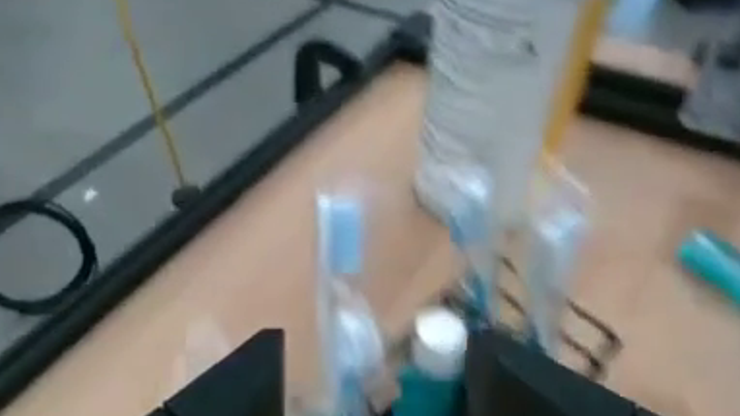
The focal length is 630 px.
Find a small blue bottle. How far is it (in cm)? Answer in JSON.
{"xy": [423, 409], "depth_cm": 31.0}
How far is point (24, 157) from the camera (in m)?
1.954
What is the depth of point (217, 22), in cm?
259.0
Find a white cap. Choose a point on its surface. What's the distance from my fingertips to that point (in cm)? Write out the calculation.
Where the fingertips would meet: at (373, 350), depth ~ 11.0 cm
White cap: at (440, 333), depth ~ 28.3 cm
Forward = object depth - fingertip depth = 28.3 - 11.0 = 17.3 cm
Right of the fingertips ~ 4.7 cm
Down from the fingertips ~ 2.3 cm
Straight-line distance = sqrt(forward**2 + right**2 + down**2) = sqrt(17.3**2 + 4.7**2 + 2.3**2) = 18.1 cm
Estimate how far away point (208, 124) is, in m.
2.063
